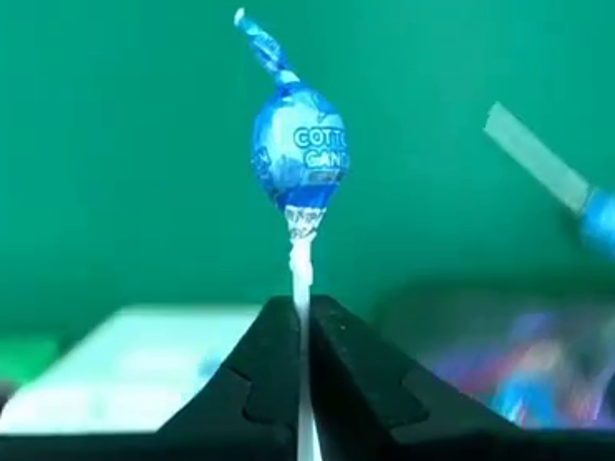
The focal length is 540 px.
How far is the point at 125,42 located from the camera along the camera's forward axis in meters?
0.223

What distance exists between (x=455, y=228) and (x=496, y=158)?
1.34 inches

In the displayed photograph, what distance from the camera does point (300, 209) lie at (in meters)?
0.097

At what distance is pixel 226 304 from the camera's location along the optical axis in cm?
25.5

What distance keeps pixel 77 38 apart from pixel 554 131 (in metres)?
0.206

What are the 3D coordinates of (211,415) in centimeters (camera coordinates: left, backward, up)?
(1.1, -6.0, -2.1)

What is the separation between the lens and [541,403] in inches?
8.30

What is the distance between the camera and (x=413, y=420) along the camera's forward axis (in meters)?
0.062

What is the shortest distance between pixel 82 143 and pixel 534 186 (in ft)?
0.654

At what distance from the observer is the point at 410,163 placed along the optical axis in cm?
24.0

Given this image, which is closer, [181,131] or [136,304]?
[181,131]

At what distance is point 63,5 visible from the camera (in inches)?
8.60

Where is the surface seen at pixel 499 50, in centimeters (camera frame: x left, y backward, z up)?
(-7.7, -22.9, 7.3)

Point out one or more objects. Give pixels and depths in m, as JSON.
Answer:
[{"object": "blue lollipop", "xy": [297, 150], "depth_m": 0.094}]

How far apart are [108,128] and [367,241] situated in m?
0.126

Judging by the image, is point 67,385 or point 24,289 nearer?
point 67,385

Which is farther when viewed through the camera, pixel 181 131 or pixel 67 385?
pixel 181 131

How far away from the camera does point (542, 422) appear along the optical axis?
205 mm
